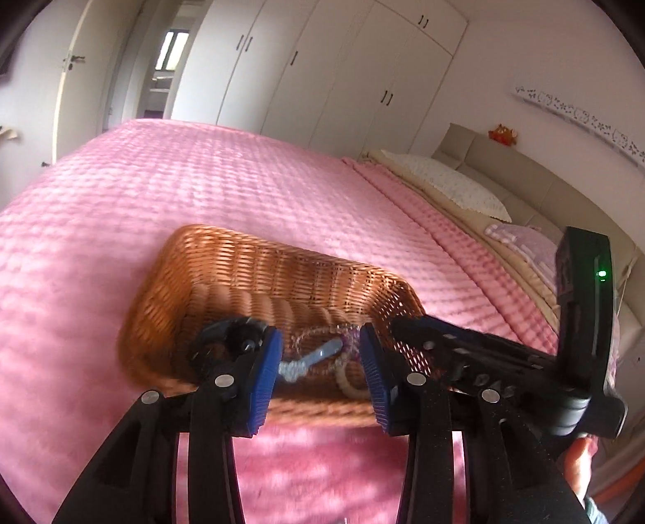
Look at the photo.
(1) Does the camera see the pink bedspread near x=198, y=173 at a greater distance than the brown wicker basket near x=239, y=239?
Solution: Yes.
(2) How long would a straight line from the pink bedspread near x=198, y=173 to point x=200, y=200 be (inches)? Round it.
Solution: 5 inches.
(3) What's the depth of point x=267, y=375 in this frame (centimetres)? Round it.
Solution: 8 centimetres.
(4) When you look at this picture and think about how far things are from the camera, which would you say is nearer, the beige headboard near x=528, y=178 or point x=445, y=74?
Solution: The beige headboard near x=528, y=178.
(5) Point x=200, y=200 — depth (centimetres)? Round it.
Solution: 41 centimetres.
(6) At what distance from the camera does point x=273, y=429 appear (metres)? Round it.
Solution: 0.17 metres.
